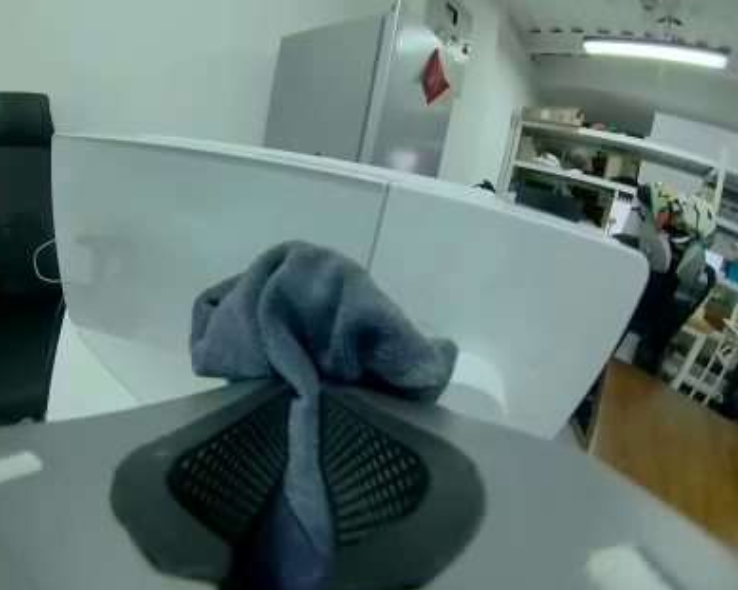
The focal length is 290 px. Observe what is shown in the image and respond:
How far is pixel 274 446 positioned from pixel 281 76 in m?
1.192

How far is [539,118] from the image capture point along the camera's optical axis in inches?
93.68

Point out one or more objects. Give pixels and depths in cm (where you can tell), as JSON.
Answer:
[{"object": "desk divider", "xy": [465, 260]}, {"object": "cloth", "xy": [315, 325], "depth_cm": 11.1}]

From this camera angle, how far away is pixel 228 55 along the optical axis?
78.6 cm

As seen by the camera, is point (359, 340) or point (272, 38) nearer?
point (359, 340)

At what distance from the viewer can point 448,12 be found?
45.35 inches

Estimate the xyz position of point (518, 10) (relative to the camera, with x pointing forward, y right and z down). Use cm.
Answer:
(188.4, 165.0, -262.4)

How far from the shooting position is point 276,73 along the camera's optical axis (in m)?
0.867

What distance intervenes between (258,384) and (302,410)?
2.0cm

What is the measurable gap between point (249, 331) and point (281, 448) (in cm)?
4.8

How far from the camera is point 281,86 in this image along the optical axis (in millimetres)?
865

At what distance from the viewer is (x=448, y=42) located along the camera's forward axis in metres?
1.251

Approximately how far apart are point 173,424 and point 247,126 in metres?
1.269

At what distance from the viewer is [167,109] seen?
29.34 inches

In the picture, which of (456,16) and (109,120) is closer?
(109,120)

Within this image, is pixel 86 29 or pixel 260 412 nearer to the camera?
pixel 260 412

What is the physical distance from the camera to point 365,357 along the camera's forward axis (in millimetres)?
114

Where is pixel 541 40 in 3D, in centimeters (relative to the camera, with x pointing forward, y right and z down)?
(218.9, 201.9, -254.5)
